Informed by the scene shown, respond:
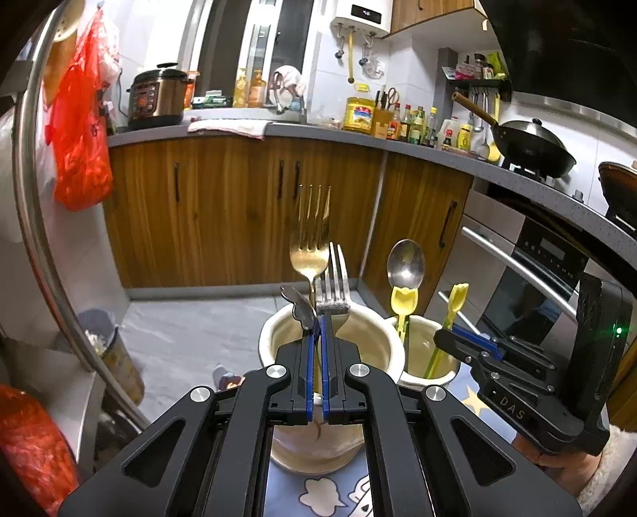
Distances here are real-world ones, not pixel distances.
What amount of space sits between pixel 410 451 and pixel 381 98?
151.7 cm

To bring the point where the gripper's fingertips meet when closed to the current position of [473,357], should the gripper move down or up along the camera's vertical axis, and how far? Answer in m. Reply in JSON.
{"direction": "down", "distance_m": 0.033}

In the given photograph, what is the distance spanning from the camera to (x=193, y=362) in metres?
0.780

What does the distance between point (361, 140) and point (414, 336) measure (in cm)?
86.7

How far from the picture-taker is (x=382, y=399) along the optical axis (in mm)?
64

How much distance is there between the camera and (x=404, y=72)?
3.445 ft

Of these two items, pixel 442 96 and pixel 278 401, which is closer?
pixel 278 401

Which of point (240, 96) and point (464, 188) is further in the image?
point (240, 96)

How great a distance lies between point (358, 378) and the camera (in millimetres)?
74

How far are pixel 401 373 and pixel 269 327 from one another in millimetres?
79

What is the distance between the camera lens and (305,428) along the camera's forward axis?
115mm

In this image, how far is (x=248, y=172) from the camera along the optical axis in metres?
0.840

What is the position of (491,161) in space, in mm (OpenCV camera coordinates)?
(849, -503, 916)

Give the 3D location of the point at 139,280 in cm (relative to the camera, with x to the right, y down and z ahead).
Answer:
(-83.2, 8.4, 91.3)

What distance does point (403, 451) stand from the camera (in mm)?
44

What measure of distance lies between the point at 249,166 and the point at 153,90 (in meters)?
0.543

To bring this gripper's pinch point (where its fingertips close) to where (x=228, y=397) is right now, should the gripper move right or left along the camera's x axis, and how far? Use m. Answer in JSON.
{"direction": "left", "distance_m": 0.032}

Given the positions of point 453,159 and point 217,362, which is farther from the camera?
point 217,362

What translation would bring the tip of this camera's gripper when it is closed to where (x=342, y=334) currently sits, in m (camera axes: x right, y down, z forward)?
(0.017, 0.017, 0.039)

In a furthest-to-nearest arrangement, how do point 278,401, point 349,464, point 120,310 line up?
point 120,310 > point 349,464 > point 278,401

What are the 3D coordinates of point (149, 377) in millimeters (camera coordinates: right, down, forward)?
(-617, 418, 664)

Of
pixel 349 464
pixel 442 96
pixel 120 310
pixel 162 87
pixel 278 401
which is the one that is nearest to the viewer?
pixel 278 401

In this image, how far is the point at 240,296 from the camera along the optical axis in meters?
1.127

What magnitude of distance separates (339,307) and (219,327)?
0.945m

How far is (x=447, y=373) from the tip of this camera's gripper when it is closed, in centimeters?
12.5

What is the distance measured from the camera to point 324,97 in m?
1.209

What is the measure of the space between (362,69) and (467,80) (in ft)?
2.148
